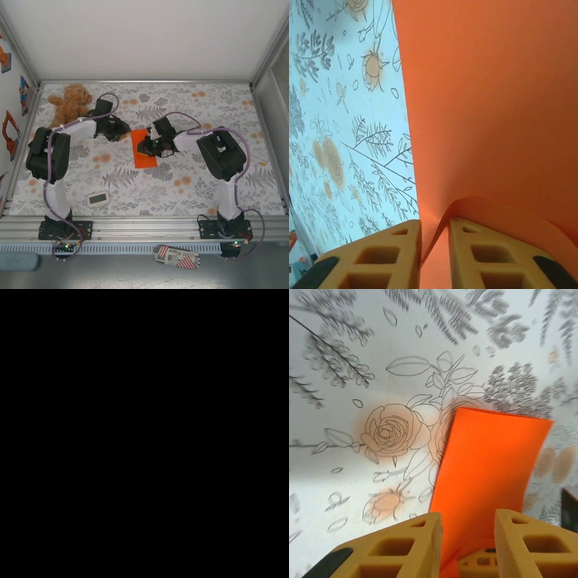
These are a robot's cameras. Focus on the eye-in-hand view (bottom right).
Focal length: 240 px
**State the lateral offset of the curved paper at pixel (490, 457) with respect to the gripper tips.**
right 15 mm

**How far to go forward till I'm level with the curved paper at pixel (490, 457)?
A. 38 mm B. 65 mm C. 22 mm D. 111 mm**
B.

